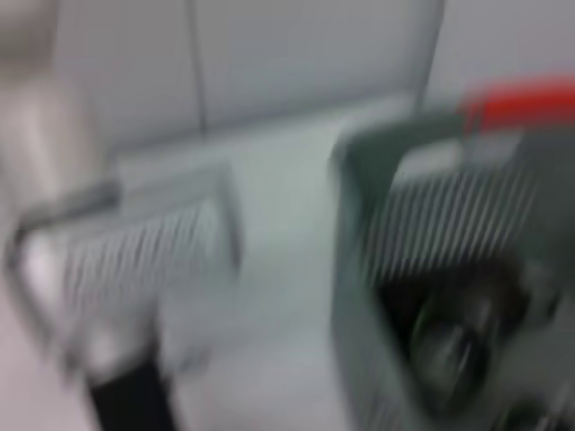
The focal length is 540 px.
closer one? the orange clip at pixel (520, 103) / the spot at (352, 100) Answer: The orange clip at pixel (520, 103) is closest.
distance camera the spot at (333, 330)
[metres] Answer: I'd estimate 0.496 metres.
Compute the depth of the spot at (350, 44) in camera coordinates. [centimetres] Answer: That's 70.1 centimetres.
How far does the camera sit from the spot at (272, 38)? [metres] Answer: It's roughly 0.659 metres from the lens.
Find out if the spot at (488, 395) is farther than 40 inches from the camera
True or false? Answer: False
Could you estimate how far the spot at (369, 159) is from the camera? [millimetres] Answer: Estimated at 406 millimetres.
